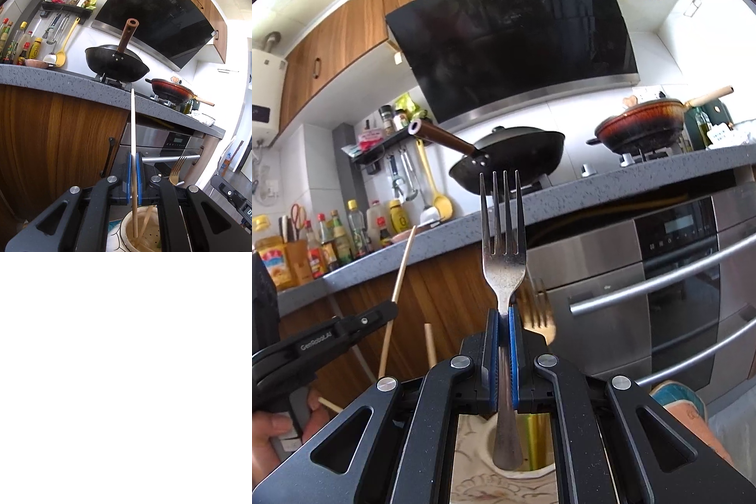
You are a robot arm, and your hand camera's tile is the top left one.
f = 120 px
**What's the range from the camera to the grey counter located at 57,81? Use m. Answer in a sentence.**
The distance from the camera to the grey counter located at 57,81 is 0.209 meters.

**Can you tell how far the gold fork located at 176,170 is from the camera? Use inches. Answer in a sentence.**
The z-distance from the camera to the gold fork located at 176,170 is 8.1 inches.

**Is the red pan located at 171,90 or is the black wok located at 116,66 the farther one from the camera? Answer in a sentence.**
Looking at the red pan located at 171,90 and the black wok located at 116,66, the one further back is the red pan.

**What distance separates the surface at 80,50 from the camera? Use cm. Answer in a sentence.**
The camera is separated from the surface at 80,50 by 65.7 centimeters.

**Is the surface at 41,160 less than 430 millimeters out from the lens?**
yes

